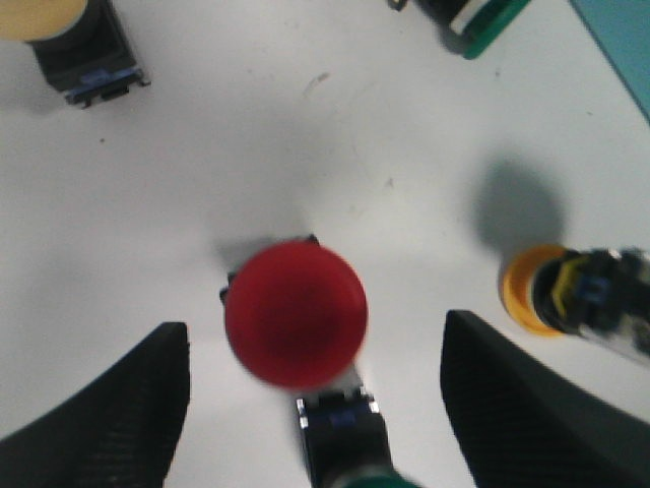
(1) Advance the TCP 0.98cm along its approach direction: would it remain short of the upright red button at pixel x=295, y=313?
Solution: yes
